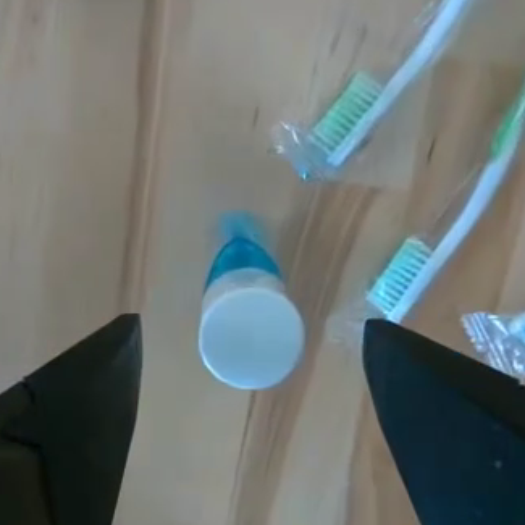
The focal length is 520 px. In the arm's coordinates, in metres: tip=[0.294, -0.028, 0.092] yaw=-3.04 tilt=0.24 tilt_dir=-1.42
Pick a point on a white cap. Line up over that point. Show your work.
White cap: pixel (249, 320)
Going straight down, the gripper lands at: (248, 314)
Offset right in the image ≈ 0.001 m
Offset up in the image ≈ -0.001 m
Image right, in the arm's axes = (cos(yaw), sin(yaw)) = (cos(-3.04), sin(-3.04)) = (-0.995, -0.101)
Image up, in the arm's axes = (-sin(yaw), cos(yaw)) = (0.101, -0.995)
Move = offset right × image right + offset up × image up = 0.001 × (-0.995, -0.101) + (-0.001) × (0.101, -0.995) = (-0.001, 0.001) m
Target = tip + move = (0.294, -0.028) + (-0.001, 0.001) = (0.293, -0.027) m
Distance to move = √((-0.001)² + 0.001²) = 0.001 m
Lined up before moving (within 0.02 m)? 0.001 < 0.02, so yes
